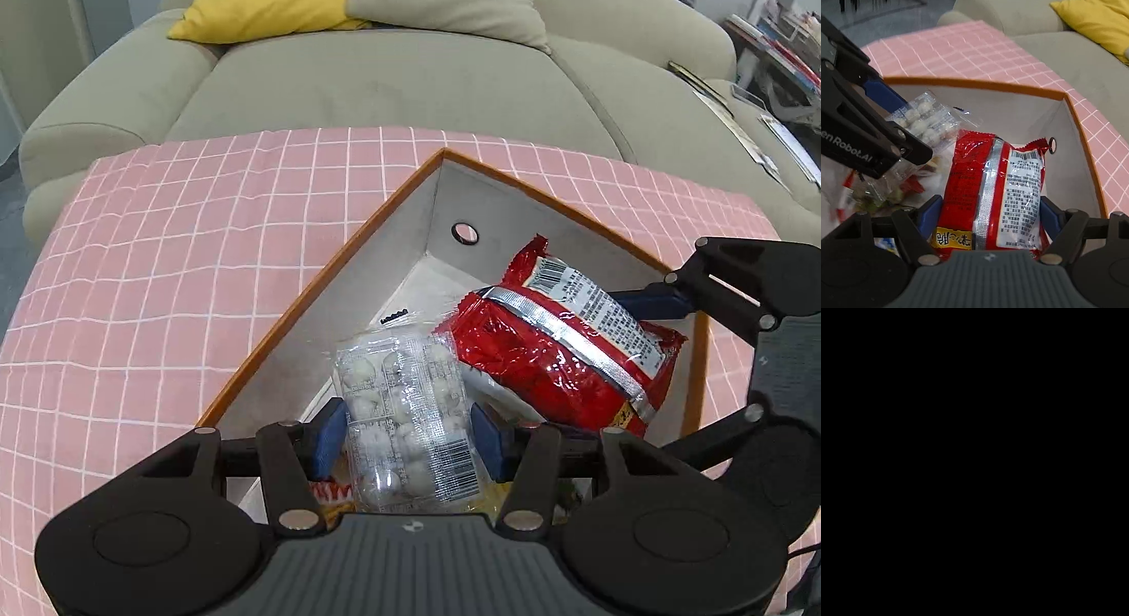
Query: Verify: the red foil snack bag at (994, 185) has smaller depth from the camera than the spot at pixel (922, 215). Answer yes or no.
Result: no
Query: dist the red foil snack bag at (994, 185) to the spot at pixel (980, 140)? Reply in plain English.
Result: My estimate is 3.6 cm.
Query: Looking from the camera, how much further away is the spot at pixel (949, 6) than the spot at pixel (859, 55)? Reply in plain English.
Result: About 150.4 cm further away.
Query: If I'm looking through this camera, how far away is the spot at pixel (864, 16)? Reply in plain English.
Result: I'd say 155.8 cm.
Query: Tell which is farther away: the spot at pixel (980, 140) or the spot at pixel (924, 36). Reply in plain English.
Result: The spot at pixel (924, 36).
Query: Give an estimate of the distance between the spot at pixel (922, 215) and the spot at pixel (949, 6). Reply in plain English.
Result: roughly 214.0 cm
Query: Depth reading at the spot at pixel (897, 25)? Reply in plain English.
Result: Looks like 136.9 cm.
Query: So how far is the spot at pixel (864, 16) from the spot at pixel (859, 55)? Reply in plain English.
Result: Estimated: 220.6 cm.
